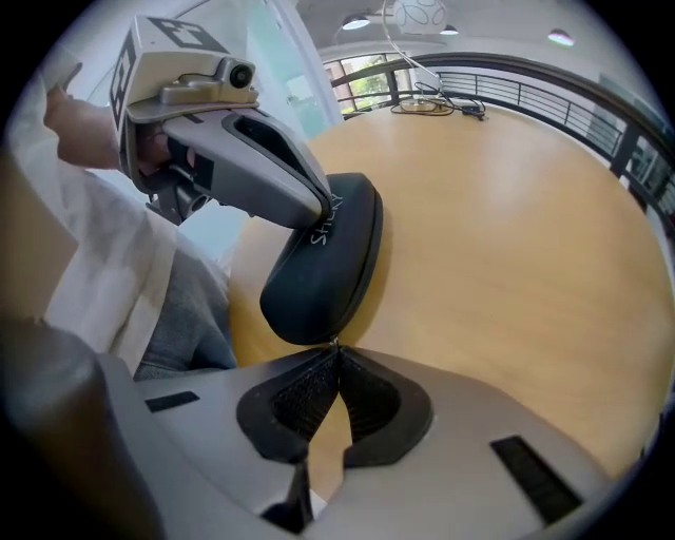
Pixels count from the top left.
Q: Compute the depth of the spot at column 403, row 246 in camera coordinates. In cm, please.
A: ~13.9 centimeters.
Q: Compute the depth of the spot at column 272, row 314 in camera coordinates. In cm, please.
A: ~10.8 centimeters.
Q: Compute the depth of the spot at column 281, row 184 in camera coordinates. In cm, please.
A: ~6.9 centimeters.
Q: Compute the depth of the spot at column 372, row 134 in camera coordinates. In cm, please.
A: ~29.9 centimeters.
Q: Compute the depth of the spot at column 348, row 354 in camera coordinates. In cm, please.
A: ~9.9 centimeters.
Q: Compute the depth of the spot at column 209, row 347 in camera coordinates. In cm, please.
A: ~16.8 centimeters.
